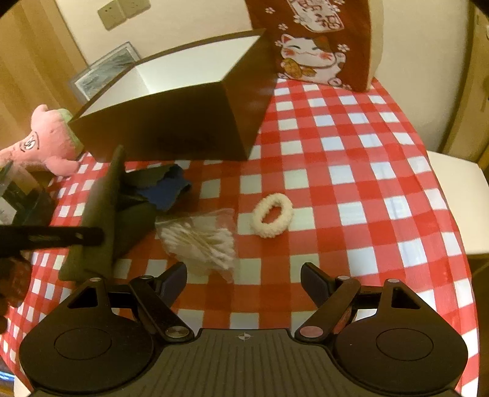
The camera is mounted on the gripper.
Input: Estimate depth: the cream scrunchie at column 271, row 215.
Output: Approximately 24.4 cm.
Input: I'd like to know the width of the cream scrunchie at column 271, row 215.
Output: It's about 4.3 cm across.
Input: Estimate depth: the cat-print cushion at column 318, row 43.
Output: Maybe 30.3 cm.
